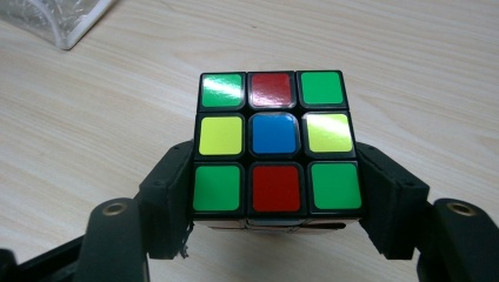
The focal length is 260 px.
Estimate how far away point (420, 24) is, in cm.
23.5
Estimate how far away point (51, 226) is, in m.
0.158
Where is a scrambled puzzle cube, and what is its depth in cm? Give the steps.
Pixel: (275, 183)
Edge pixels: (194, 151), (354, 151)
Apparent size = 354 - 194 = 160 px
True size ~ 5.3 cm
Distance from the camera = focal length * true size / apparent size = 260 * 5.3 / 160 = 8.6 cm
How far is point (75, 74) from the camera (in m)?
0.212
